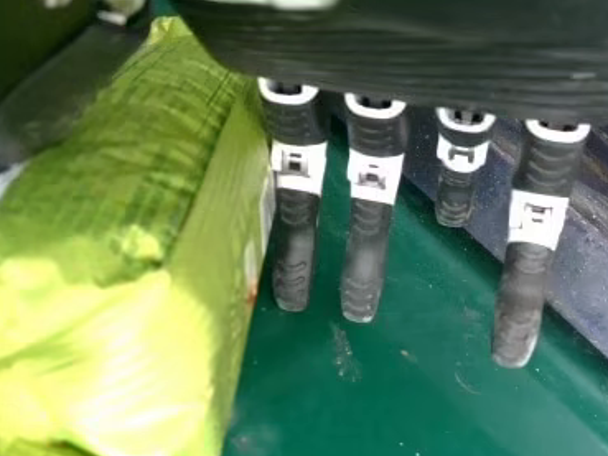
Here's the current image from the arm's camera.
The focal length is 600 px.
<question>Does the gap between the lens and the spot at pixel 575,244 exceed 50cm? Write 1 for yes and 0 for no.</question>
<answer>0</answer>
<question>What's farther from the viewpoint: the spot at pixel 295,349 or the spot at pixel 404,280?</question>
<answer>The spot at pixel 404,280</answer>
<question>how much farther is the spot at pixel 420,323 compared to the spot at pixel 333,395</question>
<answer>3.6cm</answer>
